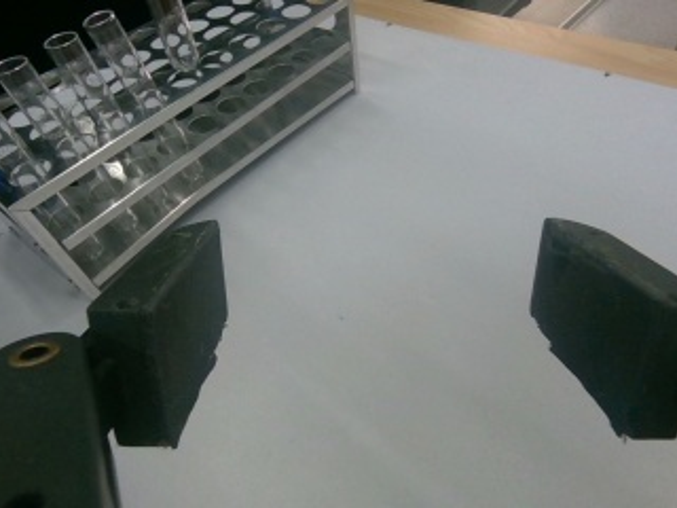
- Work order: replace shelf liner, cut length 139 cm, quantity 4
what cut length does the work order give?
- 139 cm
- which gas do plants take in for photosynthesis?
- Carbon dioxide
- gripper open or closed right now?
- The gripper is open, with a wide gap between its jaws.
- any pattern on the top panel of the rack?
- Yes, it has rows of round holes.
- Give the 3D distance separating pixel (x=589, y=411) and the metal rack at (x=58, y=106).
- Approx. 10.5 in
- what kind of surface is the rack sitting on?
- It's sitting on a flat, pale grey-white tabletop.
